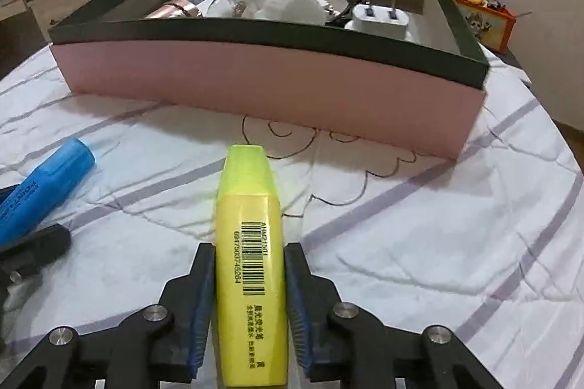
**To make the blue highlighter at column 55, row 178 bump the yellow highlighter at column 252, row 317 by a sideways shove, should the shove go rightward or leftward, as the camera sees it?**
Rightward

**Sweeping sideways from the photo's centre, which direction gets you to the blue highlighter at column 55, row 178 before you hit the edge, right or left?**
Left

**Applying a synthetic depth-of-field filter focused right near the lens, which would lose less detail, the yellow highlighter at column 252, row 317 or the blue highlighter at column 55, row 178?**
The yellow highlighter

